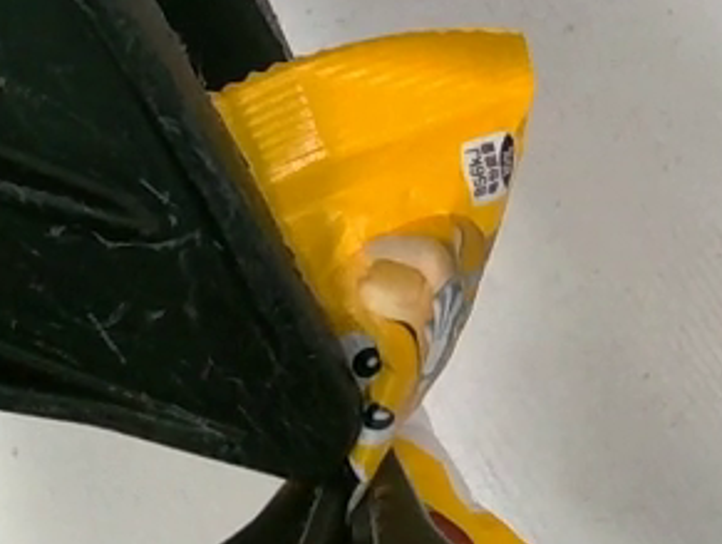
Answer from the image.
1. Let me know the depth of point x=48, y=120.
approximately 10.0 cm
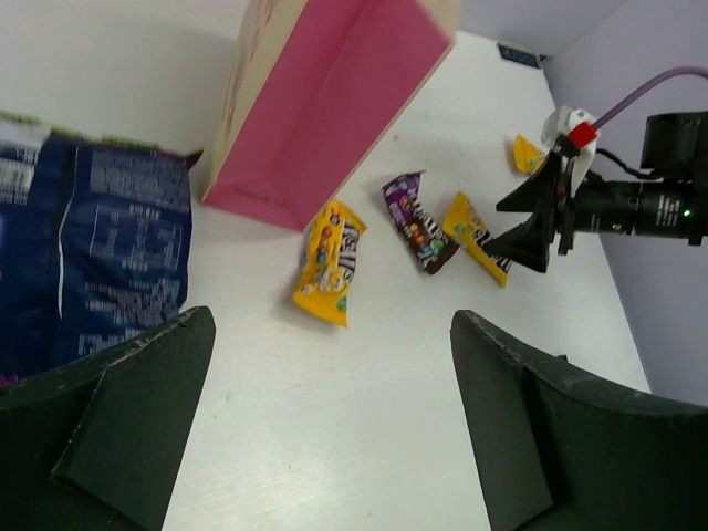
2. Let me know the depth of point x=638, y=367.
approximately 68.0 cm
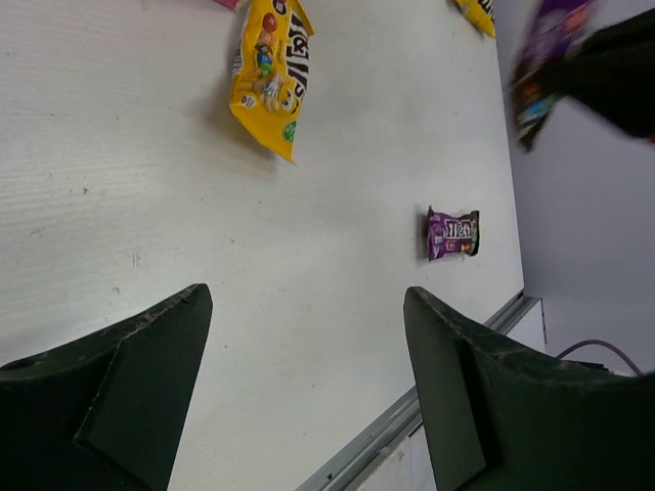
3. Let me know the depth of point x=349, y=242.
approximately 36.6 cm
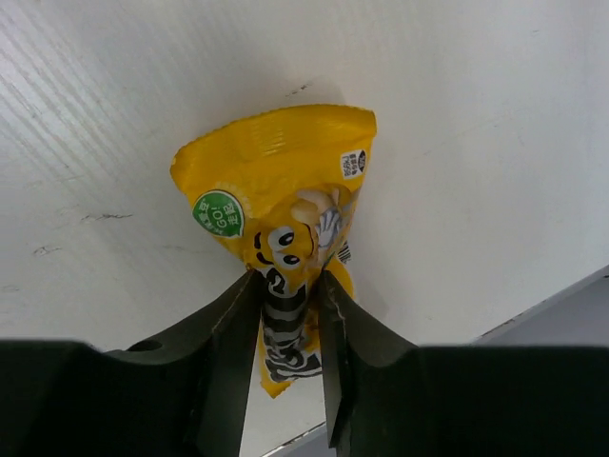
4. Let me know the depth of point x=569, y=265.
approximately 20.7 cm
